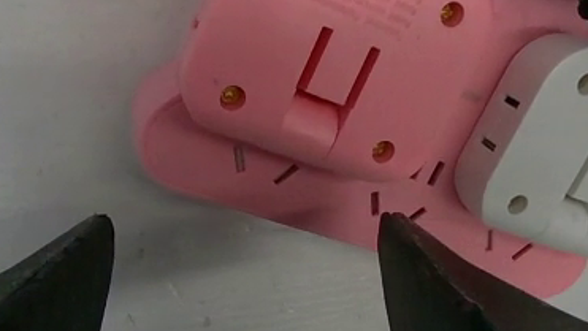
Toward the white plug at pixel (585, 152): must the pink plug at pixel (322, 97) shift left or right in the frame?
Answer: right
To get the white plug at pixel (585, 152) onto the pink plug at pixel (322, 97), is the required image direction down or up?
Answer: up
